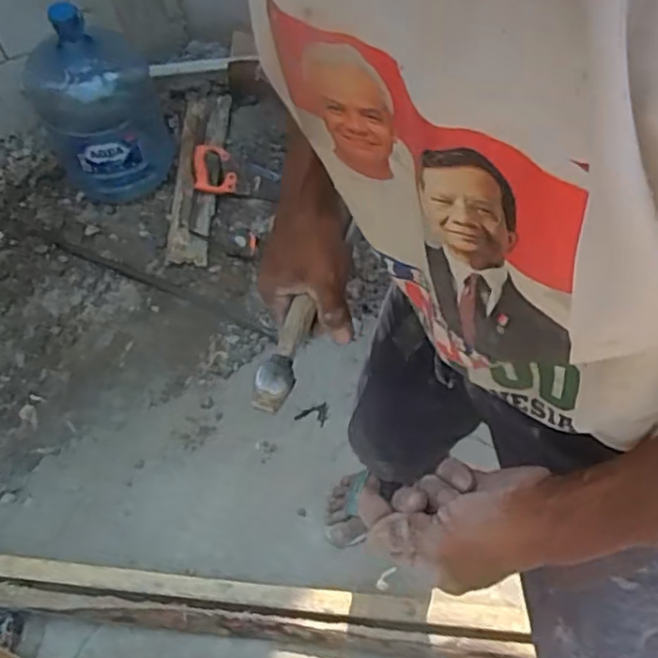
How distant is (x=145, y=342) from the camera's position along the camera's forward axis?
5.400 ft

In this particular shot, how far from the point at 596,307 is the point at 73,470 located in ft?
4.815

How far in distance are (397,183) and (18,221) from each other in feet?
5.539

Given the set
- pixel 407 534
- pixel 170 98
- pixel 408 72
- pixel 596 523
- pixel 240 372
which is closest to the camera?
pixel 408 72

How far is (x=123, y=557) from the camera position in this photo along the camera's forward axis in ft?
4.571

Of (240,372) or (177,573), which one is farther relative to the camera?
(240,372)

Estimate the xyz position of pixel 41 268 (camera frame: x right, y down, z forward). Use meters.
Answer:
(-0.707, -0.152, 1.700)

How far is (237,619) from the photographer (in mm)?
1269

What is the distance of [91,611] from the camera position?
1.317m

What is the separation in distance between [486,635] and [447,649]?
0.240 feet

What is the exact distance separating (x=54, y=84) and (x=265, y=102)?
2.073ft

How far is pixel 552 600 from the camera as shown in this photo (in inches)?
25.27

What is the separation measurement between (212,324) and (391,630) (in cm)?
80.0

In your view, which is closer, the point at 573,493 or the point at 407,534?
the point at 573,493

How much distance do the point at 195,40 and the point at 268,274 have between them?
4.918ft

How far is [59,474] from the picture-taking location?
1526mm

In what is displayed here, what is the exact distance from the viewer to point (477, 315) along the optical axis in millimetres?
336

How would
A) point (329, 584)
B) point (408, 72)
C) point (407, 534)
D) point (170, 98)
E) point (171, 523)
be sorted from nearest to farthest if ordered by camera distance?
1. point (408, 72)
2. point (407, 534)
3. point (329, 584)
4. point (171, 523)
5. point (170, 98)

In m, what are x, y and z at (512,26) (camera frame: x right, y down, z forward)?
(0.051, -0.084, 0.181)

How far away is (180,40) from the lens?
1.813 meters

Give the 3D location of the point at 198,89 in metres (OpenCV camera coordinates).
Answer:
(-0.377, -0.696, 1.941)

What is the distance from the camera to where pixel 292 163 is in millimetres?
580

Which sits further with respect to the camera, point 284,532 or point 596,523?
point 284,532
